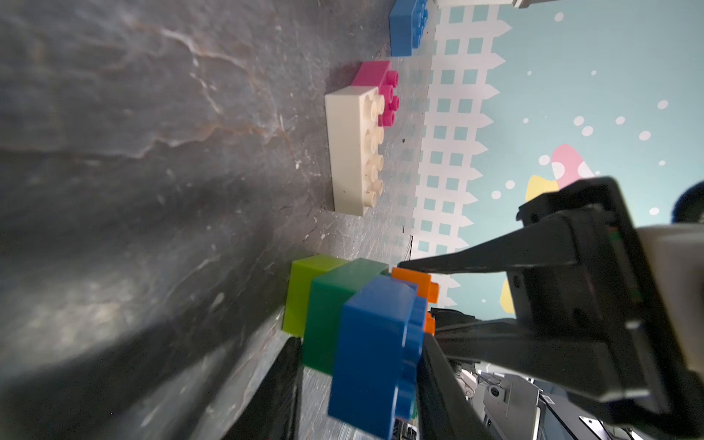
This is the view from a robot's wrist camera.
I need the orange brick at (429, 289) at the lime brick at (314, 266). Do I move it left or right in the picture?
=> left
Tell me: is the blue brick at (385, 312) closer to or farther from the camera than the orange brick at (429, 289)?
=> closer
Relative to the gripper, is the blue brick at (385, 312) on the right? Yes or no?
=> yes
